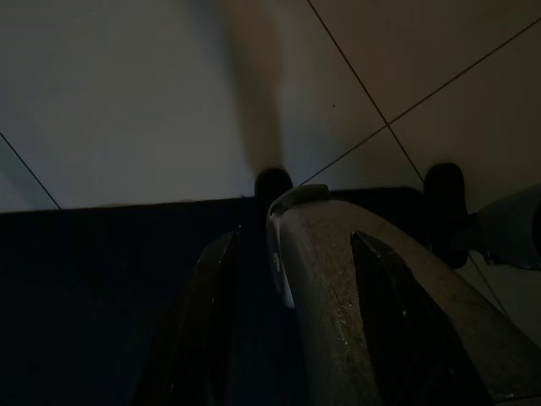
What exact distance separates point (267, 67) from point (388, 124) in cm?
22.5

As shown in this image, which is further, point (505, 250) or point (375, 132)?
point (375, 132)

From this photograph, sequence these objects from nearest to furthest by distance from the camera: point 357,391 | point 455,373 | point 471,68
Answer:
point 455,373 < point 357,391 < point 471,68

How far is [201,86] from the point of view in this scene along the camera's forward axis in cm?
55.6

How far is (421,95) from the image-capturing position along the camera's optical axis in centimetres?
56.5

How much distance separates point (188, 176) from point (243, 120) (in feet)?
0.443

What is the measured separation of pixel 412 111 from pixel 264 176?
0.903ft

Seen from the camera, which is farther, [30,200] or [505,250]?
[30,200]

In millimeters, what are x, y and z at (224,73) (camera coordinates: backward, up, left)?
(-549, 212, 76)

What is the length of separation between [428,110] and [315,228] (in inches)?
19.47

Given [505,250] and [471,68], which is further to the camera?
[471,68]

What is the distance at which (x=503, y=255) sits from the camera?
1.336 feet

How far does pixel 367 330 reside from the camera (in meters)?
0.099

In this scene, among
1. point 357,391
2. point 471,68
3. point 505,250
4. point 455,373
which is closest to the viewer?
point 455,373

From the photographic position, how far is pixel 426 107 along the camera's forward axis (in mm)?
571

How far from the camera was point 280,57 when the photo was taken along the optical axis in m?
0.546

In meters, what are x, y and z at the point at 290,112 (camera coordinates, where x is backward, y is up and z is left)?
(-0.568, 0.152, -0.032)

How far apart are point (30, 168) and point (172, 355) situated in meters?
0.653

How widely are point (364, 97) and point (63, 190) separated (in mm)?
540

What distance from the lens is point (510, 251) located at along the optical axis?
1.265ft

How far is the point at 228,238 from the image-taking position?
3.97 inches

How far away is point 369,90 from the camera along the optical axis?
56.2 cm

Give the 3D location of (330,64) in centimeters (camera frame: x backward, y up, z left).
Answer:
(-55.3, 22.7, -9.8)
